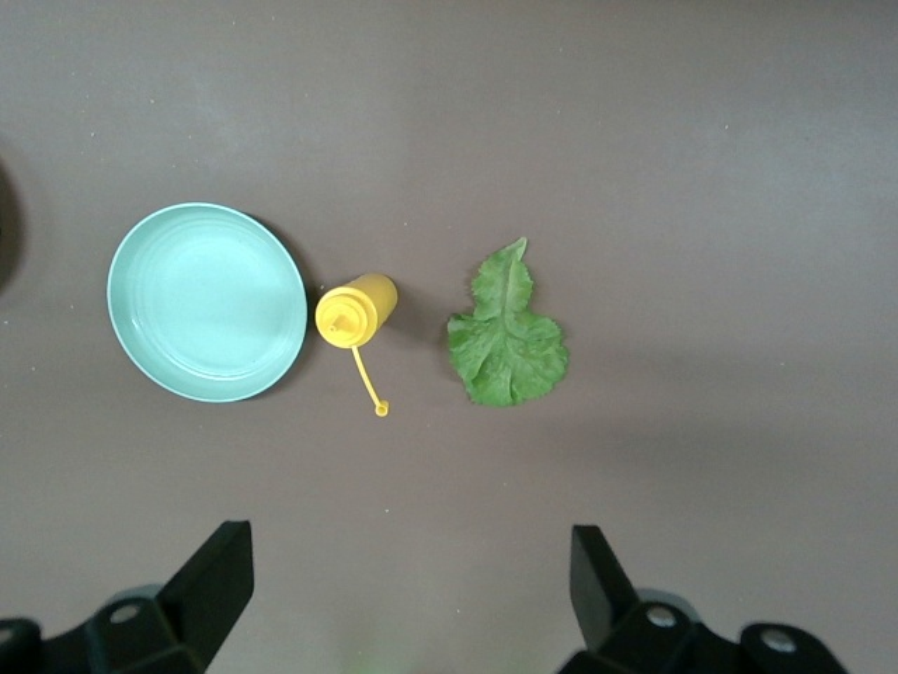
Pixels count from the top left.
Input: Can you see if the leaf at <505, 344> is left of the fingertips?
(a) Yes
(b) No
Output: (b) No
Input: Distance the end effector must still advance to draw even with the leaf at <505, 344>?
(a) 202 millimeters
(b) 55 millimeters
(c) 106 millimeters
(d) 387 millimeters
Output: (d) 387 millimeters
